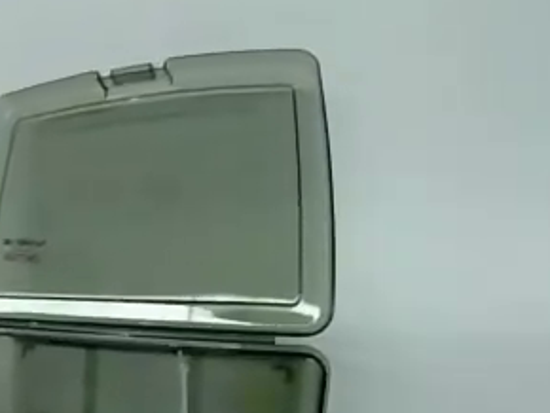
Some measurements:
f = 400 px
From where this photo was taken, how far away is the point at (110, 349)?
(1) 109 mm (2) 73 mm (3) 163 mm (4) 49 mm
(3) 163 mm
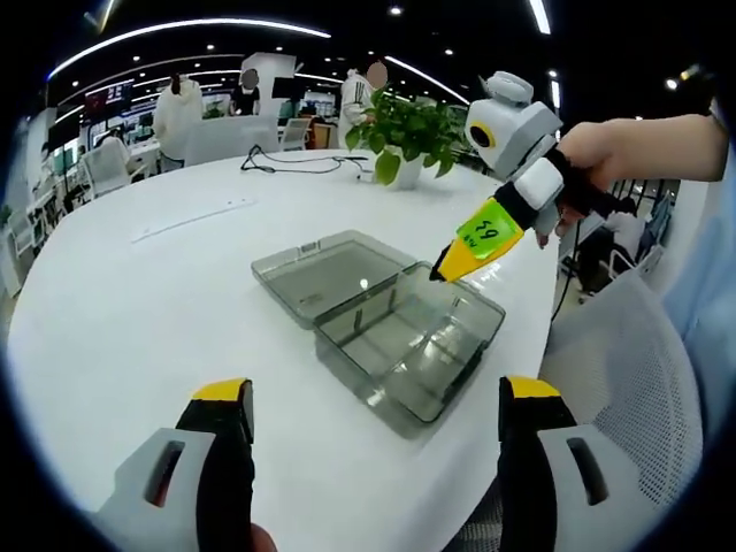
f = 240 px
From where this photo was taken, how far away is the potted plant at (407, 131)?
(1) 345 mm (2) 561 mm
(2) 561 mm
